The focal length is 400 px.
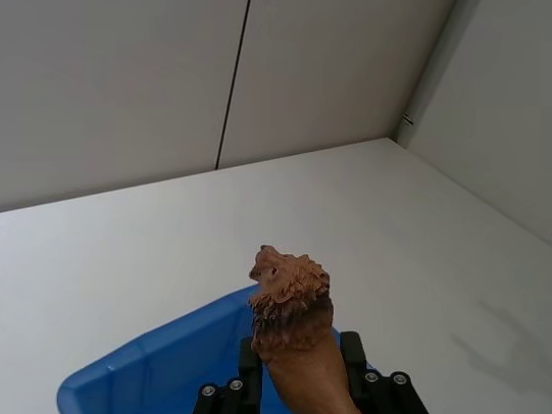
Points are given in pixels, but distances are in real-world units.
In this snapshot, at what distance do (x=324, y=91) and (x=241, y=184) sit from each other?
21.0cm

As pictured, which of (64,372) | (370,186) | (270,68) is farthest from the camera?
(370,186)

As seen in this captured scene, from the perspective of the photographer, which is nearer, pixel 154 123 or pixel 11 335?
pixel 11 335

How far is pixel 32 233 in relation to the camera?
39.0 centimetres

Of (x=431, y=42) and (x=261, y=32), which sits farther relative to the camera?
(x=431, y=42)

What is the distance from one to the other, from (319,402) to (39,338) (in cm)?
25.8

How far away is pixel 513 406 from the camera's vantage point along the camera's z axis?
375 millimetres

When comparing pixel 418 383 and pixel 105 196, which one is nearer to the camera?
pixel 418 383

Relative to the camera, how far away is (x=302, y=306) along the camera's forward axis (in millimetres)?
161

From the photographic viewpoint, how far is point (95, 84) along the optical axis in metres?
0.398

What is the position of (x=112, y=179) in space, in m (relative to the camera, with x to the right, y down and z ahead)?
(-0.193, -0.032, 0.478)

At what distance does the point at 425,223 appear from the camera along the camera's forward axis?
60.5 centimetres

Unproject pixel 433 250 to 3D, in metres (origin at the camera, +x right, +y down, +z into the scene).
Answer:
(0.219, 0.060, 0.554)

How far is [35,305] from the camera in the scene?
331 millimetres

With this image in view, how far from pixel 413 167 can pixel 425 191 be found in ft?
0.263

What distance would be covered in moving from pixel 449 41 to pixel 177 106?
0.526 meters

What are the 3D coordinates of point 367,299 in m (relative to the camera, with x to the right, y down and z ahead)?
(0.102, 0.102, 0.441)

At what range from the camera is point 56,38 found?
0.352 meters

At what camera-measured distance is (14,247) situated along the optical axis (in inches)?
14.64

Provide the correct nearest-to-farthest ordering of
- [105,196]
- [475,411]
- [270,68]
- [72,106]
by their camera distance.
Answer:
[475,411], [72,106], [105,196], [270,68]

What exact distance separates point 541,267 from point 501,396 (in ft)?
0.959

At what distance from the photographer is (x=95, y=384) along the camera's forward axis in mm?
227

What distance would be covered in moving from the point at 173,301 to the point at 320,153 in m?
0.418
